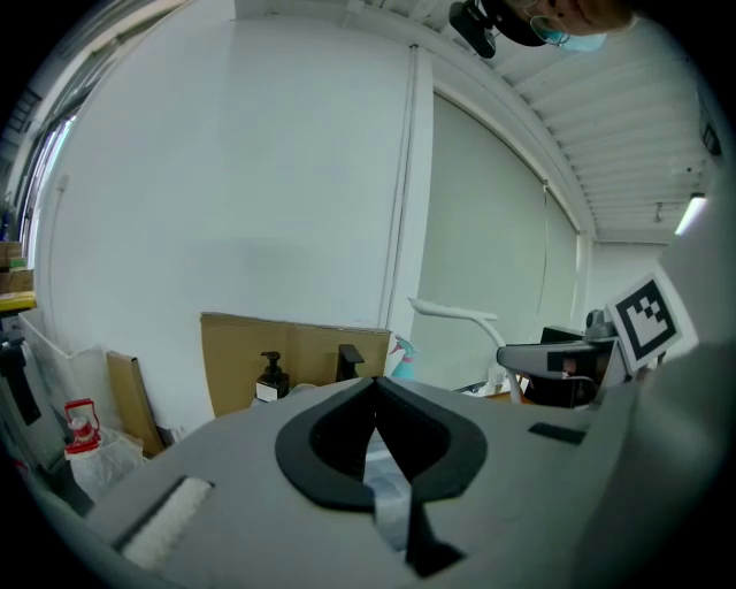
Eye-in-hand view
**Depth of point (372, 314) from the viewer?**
58.3 cm

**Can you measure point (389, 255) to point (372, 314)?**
20.8 cm

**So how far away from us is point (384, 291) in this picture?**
58.4 cm

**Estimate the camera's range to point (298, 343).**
48.9 cm

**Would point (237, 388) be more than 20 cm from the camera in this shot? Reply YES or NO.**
YES

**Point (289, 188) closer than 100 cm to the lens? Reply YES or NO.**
YES

